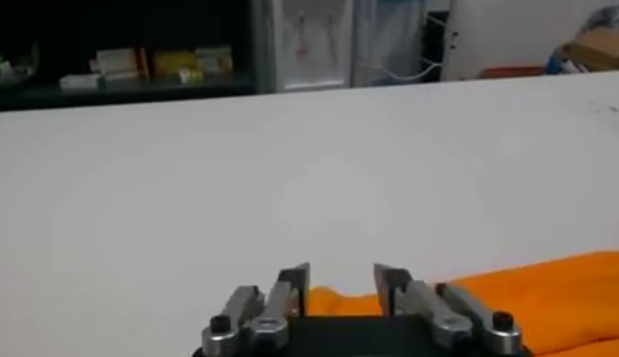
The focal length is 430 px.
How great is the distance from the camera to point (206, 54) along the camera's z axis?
1.757m

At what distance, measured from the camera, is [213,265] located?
328 mm

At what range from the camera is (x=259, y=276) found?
0.316m

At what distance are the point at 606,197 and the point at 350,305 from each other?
291mm

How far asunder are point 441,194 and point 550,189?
0.113 meters

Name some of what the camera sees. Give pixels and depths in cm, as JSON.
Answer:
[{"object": "orange cloth", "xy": [617, 309], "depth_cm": 27.9}]

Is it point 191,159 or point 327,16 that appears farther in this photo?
point 327,16

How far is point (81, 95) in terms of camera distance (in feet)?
5.187

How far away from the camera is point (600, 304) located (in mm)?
283

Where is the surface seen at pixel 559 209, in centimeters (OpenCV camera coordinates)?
(23.1, 2.8, 38.3)

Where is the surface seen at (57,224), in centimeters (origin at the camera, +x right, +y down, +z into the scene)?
(-21.5, 3.9, 37.3)

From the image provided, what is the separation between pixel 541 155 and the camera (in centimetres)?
46.9

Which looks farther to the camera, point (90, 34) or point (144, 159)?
point (90, 34)

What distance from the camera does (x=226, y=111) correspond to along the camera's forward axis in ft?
1.901

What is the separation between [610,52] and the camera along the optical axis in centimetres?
190.8

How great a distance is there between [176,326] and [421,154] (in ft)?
1.026

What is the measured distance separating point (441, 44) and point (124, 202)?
169.9cm

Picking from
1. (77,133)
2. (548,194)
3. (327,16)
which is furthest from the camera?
(327,16)
